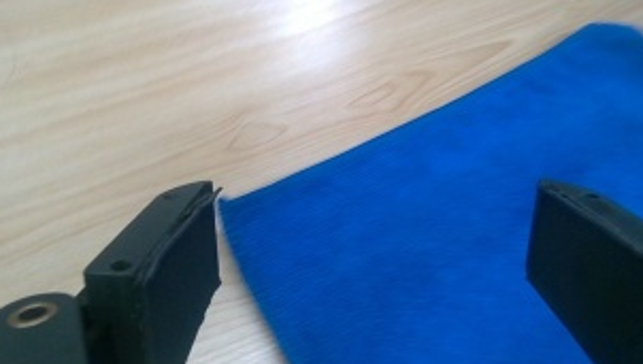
Looking through the camera, the cloth at (467, 279) is about 20.1 cm away.
From the cloth at (467, 279) to the spot at pixel (495, 318) it is 1.9 cm.
The depth at the spot at pixel (373, 267) is 19.8 cm.
Going straight from the spot at pixel (516, 279) to the spot at pixel (275, 164) covers 12.2 cm.
Comparing how far the spot at pixel (495, 318) and the spot at pixel (275, 164) are from the camera, the farther is the spot at pixel (275, 164).
Of the spot at pixel (354, 352) and the spot at pixel (47, 316), the camera is closer to the spot at pixel (47, 316).
Measured from the camera, the farther of the spot at pixel (33, 62) and the spot at pixel (516, 279) is the spot at pixel (33, 62).
From the spot at pixel (47, 316) to the spot at pixel (354, 352) it is 13.5 cm.
